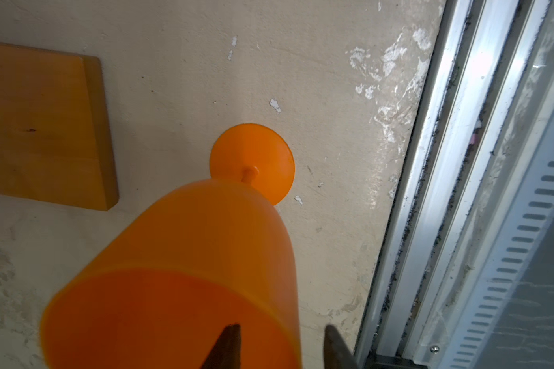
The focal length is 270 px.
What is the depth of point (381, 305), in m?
0.283
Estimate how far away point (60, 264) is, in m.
0.301
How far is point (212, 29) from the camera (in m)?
0.193
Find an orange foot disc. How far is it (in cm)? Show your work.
Position in the image: (250, 155)
Edge pixels: (216, 142), (293, 176)
Apparent size = √((293 - 216)² + (176 - 142)²) = 84 px
Actual size ≈ 7.2 cm
Depth = focal length × actual size / apparent size = 270 × 7.2 / 84 = 23.1 cm
